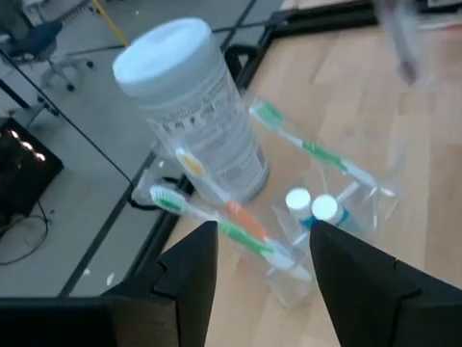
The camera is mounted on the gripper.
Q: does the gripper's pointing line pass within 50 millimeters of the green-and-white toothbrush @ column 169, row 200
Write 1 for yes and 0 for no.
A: 0
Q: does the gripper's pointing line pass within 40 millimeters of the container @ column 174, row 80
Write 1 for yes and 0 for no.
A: 0
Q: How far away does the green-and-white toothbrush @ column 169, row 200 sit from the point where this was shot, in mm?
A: 250
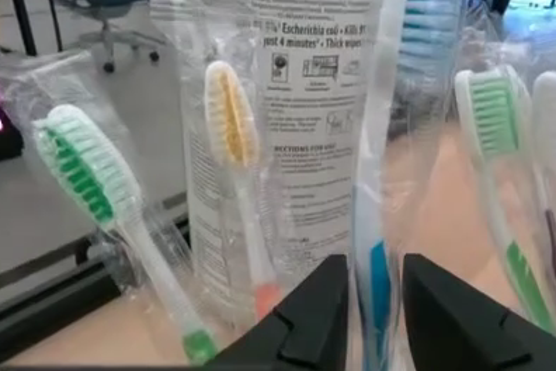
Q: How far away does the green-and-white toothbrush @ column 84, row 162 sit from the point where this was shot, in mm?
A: 94
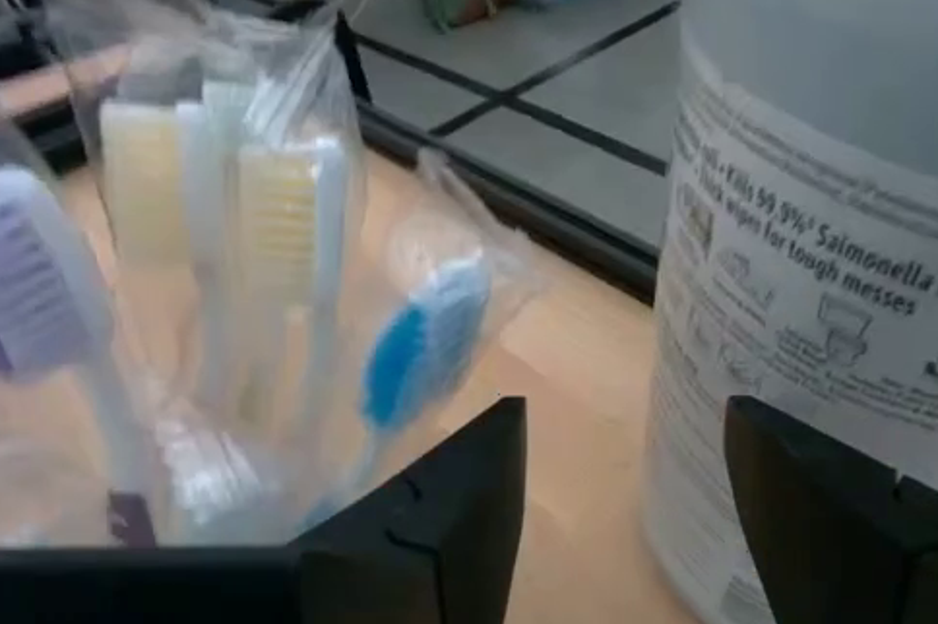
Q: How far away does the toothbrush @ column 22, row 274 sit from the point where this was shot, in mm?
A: 87
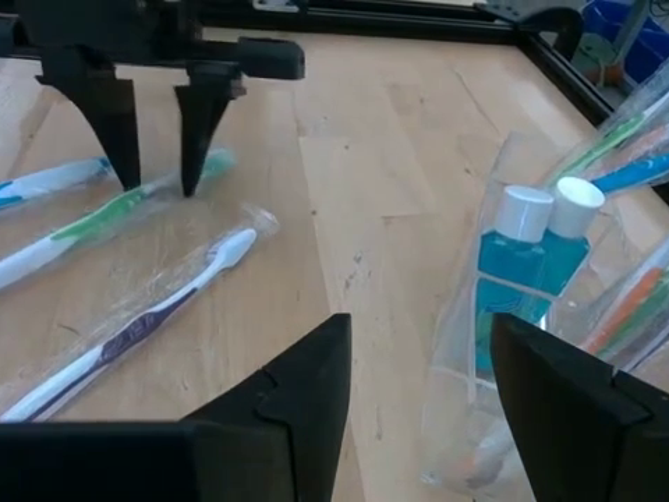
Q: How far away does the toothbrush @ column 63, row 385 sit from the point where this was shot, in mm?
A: 200
